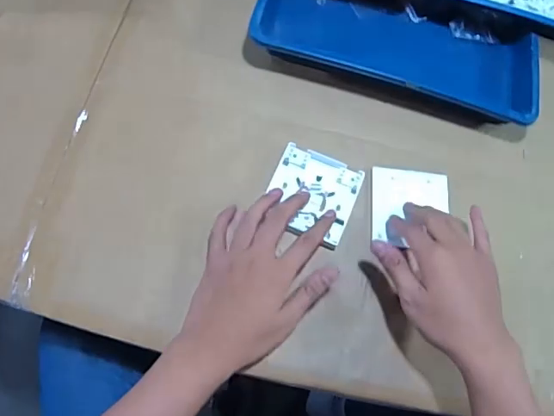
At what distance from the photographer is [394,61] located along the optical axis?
0.59 meters

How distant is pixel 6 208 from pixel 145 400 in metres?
0.27

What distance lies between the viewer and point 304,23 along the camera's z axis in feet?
2.03

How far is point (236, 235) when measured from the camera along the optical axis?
1.657 feet

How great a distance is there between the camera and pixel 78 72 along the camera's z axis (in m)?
0.59

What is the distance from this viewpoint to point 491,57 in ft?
2.03

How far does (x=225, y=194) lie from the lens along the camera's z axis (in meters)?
0.54

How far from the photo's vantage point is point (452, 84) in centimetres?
57.9

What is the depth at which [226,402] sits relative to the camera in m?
1.07

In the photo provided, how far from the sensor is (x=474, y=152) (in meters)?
0.59

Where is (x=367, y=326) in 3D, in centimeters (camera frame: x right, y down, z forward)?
(9.1, 11.7, 51.3)

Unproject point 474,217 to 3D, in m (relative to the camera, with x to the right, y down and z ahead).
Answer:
(0.199, 0.009, 0.509)

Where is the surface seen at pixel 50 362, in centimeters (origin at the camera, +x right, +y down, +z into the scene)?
(-26.5, 18.2, 56.6)
